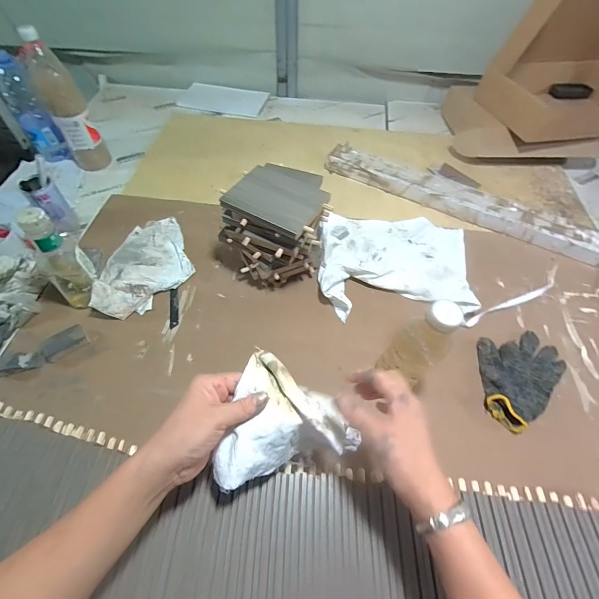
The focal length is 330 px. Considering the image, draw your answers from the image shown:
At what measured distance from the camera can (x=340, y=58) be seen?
110.8 cm

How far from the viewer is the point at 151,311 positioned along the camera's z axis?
0.632 metres

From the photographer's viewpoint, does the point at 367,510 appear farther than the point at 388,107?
No

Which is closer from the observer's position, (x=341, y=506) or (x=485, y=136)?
(x=341, y=506)

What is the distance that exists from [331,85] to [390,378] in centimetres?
115.7

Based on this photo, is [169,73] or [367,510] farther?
[169,73]

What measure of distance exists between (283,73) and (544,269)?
0.984m

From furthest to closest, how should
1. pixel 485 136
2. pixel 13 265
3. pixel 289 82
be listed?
pixel 289 82, pixel 485 136, pixel 13 265

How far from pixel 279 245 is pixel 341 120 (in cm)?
74.8

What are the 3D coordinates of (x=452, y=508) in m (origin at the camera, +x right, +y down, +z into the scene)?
(0.123, 0.169, 0.267)

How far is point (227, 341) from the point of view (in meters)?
0.602

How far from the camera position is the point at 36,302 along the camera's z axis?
64.1 cm

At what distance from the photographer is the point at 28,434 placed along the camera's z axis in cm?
38.7

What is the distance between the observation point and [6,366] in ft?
1.752

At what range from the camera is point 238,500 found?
361mm

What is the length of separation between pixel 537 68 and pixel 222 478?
1324 mm

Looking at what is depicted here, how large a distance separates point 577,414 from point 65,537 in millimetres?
710

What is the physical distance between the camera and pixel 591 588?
33.6 centimetres

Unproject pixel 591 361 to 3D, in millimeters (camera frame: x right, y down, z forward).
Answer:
(524, 112, 611)

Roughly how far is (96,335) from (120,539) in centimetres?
42.3

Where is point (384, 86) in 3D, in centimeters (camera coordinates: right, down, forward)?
(29.0, -72.7, 116.8)

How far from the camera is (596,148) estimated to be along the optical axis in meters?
0.946

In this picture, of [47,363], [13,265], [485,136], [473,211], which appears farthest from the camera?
[485,136]
